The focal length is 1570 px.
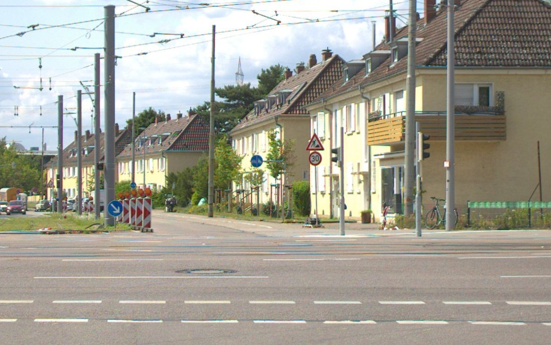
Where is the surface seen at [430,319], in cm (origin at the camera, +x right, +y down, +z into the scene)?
(154, 146, 1570)

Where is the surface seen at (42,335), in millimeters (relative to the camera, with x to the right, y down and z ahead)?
(-2084, 1446, 13989)

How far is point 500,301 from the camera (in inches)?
694

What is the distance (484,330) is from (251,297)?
3.65 metres

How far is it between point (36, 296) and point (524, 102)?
157 ft

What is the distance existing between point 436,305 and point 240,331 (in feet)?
10.8

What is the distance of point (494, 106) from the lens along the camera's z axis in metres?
62.4

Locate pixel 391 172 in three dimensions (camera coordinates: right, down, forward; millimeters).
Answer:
(5290, 6, 71683)

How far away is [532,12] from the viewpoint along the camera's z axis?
65.5 metres

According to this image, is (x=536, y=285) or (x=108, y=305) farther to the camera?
(x=536, y=285)

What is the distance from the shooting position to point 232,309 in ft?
53.8

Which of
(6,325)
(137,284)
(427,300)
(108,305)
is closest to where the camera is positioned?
(6,325)

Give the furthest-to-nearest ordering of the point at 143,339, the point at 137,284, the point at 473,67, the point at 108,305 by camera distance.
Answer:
1. the point at 473,67
2. the point at 137,284
3. the point at 108,305
4. the point at 143,339

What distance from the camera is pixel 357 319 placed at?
51.3 feet

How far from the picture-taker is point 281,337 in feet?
46.0

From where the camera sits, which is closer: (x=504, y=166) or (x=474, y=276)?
(x=474, y=276)

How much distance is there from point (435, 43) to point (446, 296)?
5345cm

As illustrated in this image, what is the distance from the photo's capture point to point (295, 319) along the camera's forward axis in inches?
613

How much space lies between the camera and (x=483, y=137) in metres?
62.2

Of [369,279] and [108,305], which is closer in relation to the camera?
[108,305]

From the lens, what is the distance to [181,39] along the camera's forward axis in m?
44.6

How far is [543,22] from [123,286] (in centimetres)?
4867

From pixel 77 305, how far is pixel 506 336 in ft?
15.6
